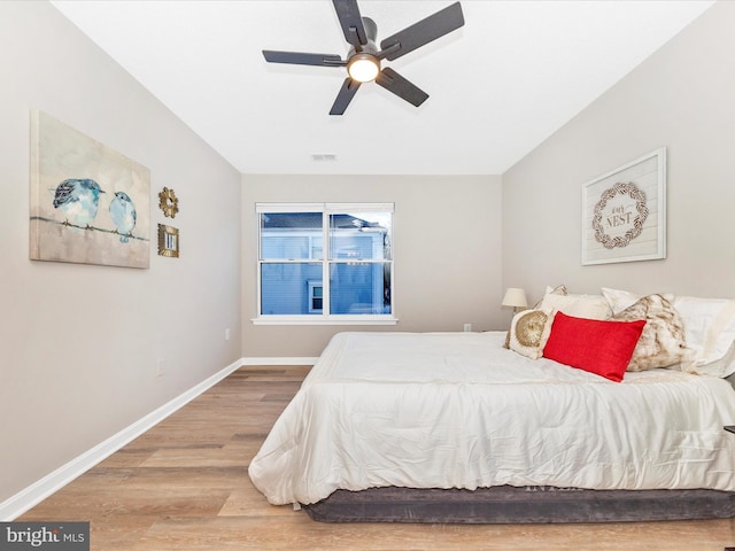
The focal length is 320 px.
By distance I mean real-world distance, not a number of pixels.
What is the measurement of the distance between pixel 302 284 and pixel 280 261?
0.44 meters

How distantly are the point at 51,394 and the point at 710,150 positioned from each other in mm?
3780

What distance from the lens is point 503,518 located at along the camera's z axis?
1.52 meters

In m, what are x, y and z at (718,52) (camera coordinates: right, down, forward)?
(1.84, -1.17, 1.70)

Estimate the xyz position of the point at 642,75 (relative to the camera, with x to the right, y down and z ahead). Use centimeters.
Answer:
(182, -133, 214)

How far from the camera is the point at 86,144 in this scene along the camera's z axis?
192 cm

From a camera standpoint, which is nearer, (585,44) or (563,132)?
(585,44)

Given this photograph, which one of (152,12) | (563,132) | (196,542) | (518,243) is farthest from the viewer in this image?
(518,243)

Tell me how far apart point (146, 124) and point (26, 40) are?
0.87 meters

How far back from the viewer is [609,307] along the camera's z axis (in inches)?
81.5

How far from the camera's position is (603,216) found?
97.8 inches

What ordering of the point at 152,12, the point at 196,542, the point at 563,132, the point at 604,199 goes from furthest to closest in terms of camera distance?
the point at 563,132 → the point at 604,199 → the point at 152,12 → the point at 196,542

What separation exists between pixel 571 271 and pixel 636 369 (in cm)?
135

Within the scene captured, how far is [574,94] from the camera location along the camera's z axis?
99.0 inches

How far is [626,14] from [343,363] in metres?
2.52

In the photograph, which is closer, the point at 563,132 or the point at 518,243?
the point at 563,132

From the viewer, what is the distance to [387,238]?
4500mm

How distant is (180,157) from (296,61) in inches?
71.1

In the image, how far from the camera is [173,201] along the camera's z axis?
2.86m

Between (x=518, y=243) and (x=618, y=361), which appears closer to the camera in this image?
(x=618, y=361)

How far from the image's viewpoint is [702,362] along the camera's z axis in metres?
1.58

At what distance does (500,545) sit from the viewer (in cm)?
142

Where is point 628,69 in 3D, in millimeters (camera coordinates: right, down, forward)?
(1785, -1408, 2209)
